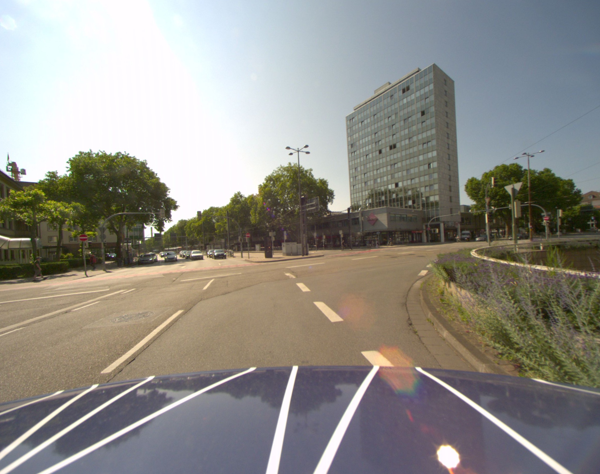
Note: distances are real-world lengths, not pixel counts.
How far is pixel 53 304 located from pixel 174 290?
390 cm

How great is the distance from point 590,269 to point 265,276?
16.8 m

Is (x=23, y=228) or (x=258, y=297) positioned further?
(x=23, y=228)

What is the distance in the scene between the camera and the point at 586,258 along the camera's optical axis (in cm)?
1260

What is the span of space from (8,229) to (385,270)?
4858cm

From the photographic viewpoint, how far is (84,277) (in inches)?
755

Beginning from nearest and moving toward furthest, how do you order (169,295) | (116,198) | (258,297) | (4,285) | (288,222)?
(258,297) → (169,295) → (4,285) → (116,198) → (288,222)

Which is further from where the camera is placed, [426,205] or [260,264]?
[426,205]

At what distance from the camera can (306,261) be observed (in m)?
22.2

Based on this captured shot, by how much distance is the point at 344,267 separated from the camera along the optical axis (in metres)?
14.7

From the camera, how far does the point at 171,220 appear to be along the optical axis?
154 feet

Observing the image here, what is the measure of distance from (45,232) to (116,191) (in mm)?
38377

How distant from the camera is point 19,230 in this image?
1385 inches

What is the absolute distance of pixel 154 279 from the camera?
46.5ft

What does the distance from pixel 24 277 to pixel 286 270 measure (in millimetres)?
23453

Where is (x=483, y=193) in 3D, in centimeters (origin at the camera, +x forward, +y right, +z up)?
(6882, 5171, 1202)

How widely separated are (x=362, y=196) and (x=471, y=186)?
3119 centimetres

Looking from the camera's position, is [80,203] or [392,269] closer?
[392,269]

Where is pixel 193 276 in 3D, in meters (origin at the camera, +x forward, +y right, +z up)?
(14.32, -6.47, -2.42)

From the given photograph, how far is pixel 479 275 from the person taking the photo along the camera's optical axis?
13.5ft

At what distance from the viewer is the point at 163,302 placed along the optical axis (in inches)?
297

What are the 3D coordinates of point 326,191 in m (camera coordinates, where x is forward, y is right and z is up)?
(58.29, 6.37, 10.89)

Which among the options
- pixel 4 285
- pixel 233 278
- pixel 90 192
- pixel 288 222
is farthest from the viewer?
pixel 288 222
